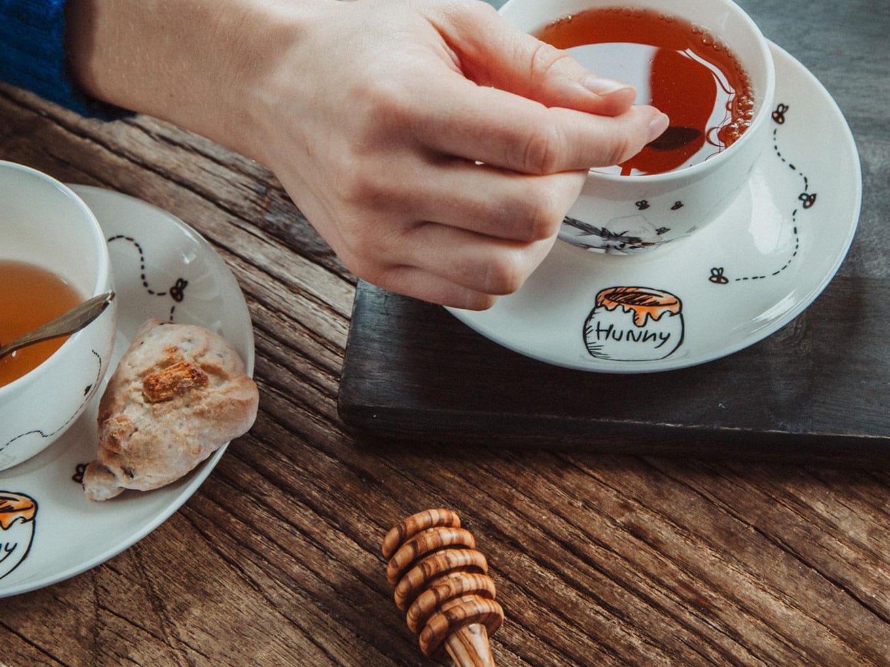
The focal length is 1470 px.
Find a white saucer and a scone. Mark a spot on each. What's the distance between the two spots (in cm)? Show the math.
White saucer: pixel (705, 263), depth ≈ 47.2 cm
Scone: pixel (167, 409), depth ≈ 42.7 cm
Gap in the image plane ≈ 16.5 cm
Depth gap = 47.2 − 42.7 = 4.5 cm
Total distance = √(gap in the image plane² + depth gap²) = √(16.5² + 4.5²) = 17.1 cm
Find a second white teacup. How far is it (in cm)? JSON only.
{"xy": [678, 188], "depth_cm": 43.3}
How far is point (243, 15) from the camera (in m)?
0.456
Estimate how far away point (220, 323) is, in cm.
46.3
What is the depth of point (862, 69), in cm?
53.7
